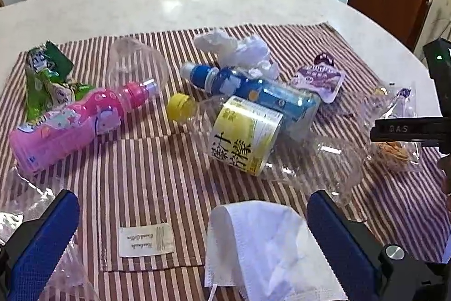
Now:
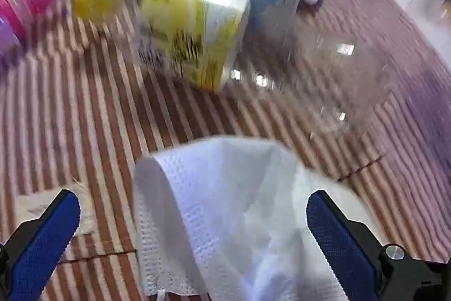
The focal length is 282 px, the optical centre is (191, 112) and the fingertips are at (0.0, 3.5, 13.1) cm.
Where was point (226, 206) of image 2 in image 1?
[257, 238]
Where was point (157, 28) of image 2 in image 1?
[225, 137]
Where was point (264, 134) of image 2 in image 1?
[284, 203]
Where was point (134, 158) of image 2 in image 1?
[201, 212]
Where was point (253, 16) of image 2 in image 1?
[282, 130]
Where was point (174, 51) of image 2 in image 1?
[233, 150]
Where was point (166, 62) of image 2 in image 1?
[228, 156]
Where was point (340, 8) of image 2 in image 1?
[349, 113]
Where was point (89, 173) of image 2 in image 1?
[172, 218]
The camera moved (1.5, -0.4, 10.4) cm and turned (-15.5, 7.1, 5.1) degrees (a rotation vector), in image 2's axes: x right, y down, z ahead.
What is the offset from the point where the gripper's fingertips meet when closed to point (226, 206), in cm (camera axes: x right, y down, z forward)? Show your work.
Same point in image 1: (257, 238)
Lens distortion: too large to triangulate
Depth ≈ 10.7 cm
Right of the camera ≈ 1.4 cm
Down from the camera ≈ 3.7 cm
From the fingertips = (right, down, depth) − fingertips = (1.4, 3.7, 10.7) − (0.0, 3.5, 13.1) = (1.4, 0.2, -2.4) cm
Is that point where the fingertips would close? yes
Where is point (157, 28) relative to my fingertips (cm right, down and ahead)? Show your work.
Same point in image 1: (225, 137)
Lens distortion: small
With the camera's turn undone = (225, 137) rotated by (15.5, -7.1, -5.1) degrees = (189, 59)
Shift in x = 189 − 157 = 32 px
Pixels from centre = 189 − 191 = -2 px
Depth = (focal length × move right − pixels from centre × move ahead) ÷ shift = (282 × 1.5 − (-2) × 10.4) ÷ 32 = (423 − (-20.8)) ÷ 32 = 443.8 ÷ 32 = 13.9 cm
Right of the camera ≈ -1.7 cm
Down from the camera ≈ -4.3 cm
From the fingertips = (right, down, depth) − fingertips = (-1.7, -4.3, 13.9) − (0.0, 3.5, 13.1) = (-1.7, -7.8, 0.8) cm
Is that point where the fingertips would close? no
